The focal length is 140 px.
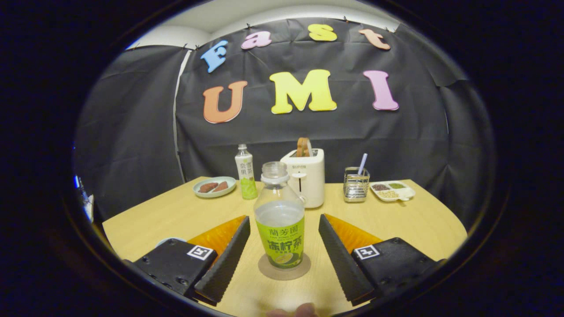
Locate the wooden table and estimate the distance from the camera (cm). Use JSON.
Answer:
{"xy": [396, 225], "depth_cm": 24.3}

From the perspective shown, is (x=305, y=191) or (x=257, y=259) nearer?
(x=257, y=259)

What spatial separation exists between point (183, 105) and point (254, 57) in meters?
0.609

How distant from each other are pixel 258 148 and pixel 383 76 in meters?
0.805

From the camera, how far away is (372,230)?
0.842ft

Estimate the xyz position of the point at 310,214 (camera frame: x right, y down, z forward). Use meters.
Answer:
(0.072, 0.174, 0.379)

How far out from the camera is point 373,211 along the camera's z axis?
0.331 m

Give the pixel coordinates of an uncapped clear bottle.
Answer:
(280, 219)

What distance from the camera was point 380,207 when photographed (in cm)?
34.3

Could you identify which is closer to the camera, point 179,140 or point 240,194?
point 240,194

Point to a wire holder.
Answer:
(356, 184)

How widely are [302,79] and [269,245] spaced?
740 mm

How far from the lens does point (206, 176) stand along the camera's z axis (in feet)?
2.665

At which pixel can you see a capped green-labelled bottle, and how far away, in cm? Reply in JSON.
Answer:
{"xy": [245, 172], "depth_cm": 47.1}

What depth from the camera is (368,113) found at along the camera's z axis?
54.4 cm

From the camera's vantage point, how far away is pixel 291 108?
0.630m

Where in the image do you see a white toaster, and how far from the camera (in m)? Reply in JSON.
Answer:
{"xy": [305, 175], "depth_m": 0.380}

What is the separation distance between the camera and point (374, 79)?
483mm

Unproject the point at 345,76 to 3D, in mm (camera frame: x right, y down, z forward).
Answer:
(290, -477, 525)

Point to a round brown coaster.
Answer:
(283,269)

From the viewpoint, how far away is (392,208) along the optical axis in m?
0.318

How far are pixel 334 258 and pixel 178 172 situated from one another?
1.091 metres

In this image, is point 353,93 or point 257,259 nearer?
point 257,259
